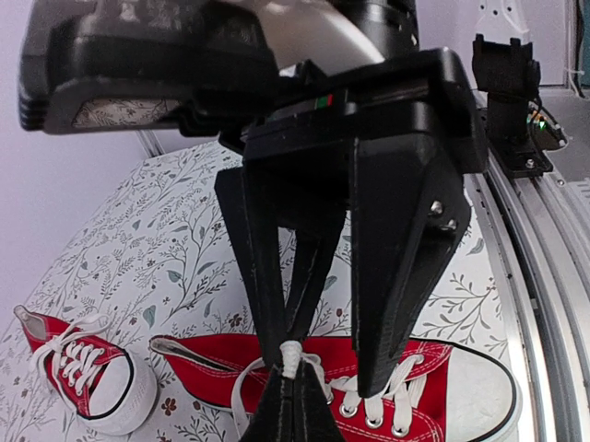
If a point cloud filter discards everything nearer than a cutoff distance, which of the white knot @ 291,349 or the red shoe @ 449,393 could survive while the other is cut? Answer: the red shoe
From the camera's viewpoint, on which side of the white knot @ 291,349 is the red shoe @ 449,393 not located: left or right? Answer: left
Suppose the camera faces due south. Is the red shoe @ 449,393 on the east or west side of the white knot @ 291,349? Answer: west
